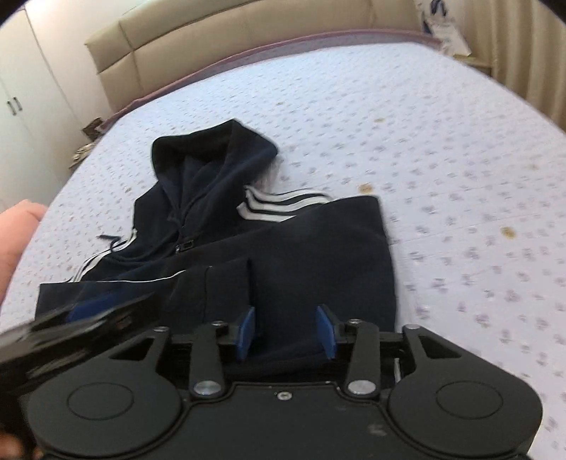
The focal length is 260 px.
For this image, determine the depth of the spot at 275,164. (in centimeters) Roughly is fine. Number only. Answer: 47
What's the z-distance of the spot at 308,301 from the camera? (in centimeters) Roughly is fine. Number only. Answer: 22
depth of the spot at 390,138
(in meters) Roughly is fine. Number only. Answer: 0.45
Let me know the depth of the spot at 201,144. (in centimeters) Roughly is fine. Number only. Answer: 48
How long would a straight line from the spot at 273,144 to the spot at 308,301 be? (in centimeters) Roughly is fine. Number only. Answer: 35
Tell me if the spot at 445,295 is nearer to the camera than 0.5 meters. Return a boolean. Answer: true
